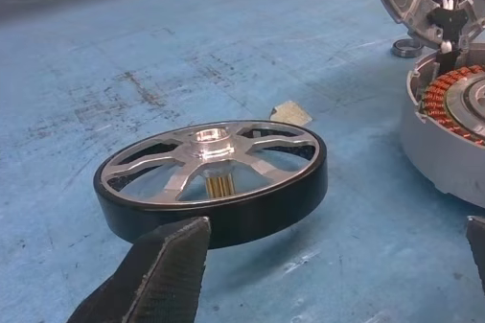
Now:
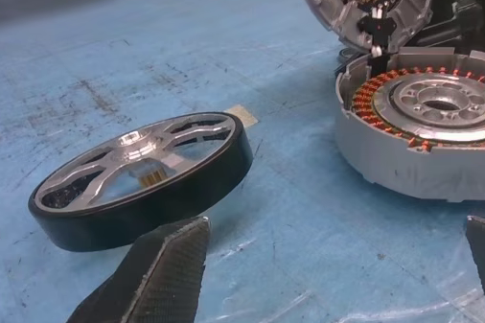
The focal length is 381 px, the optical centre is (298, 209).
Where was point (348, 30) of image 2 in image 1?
[419, 23]
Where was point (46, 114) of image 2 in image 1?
[93, 107]
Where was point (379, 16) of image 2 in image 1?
[450, 7]
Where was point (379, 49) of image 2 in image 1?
[449, 44]
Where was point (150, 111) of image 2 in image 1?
[197, 106]
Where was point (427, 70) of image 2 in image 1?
out of view
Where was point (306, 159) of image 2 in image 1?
[366, 163]
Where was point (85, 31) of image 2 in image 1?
[126, 19]
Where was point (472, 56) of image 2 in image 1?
out of view
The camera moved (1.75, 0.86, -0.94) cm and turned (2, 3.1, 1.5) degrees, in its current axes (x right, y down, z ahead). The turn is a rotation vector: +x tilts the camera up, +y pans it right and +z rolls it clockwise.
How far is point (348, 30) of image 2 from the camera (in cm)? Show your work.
Same point in image 1: (419, 23)
Lens distortion: small
With the camera's turn undone = (419, 23) rotated by (-2, -3.1, -1.5) degrees = (390, 39)
Parallax in x = 390 - 348 = 42 px
Pixels from centre = 390 - 298 = 92 px
Depth = (focal length · move right - pixels from centre · move ahead) / parallax = (381 · 1.75 - 92 · (-0.94)) / 42 = (666.75 - (-86.48)) / 42 = 753.23 / 42 = 17.9 cm
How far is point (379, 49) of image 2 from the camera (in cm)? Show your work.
Same point in image 1: (449, 44)
Lens distortion: small
With the camera's turn undone = (449, 44) rotated by (-2, -3.1, -1.5) degrees = (420, 59)
Parallax in x = 420 - 379 = 41 px
Pixels from centre = 420 - 298 = 122 px
Depth = (focal length · move right - pixels from centre · move ahead) / parallax = (381 · 1.75 - 122 · (-0.94)) / 41 = (666.75 - (-114.68)) / 41 = 781.43 / 41 = 19.1 cm
